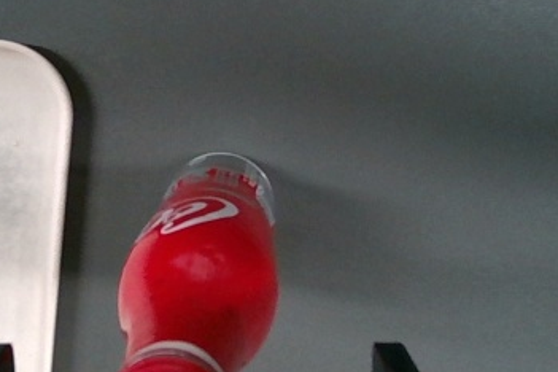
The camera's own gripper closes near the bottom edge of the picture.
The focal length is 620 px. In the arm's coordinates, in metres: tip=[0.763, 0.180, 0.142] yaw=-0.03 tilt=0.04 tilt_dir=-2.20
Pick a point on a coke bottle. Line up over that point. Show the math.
Coke bottle: at (193, 280)
Where the gripper would land: (186, 355)
Error right in the image: about 0.001 m
Error up in the image: about 0.014 m
Image right, in the arm's axes = (cos(yaw), sin(yaw)) = (cos(-0.03), sin(-0.03)) = (1.000, -0.030)
Image up, in the arm's axes = (-sin(yaw), cos(yaw)) = (0.030, 1.000)
Move = error right * image right + error up * image up = 0.001 * (1.000, -0.030) + 0.014 * (0.030, 1.000) = (0.001, 0.014) m
New position = tip + move = (0.763, 0.180) + (0.001, 0.014) = (0.764, 0.194) m
Length of the move = sqrt(0.001^2 + 0.014^2) = 0.014 m
Lined up before moving (within 0.02 m)? 0.014 < 0.02, so yes
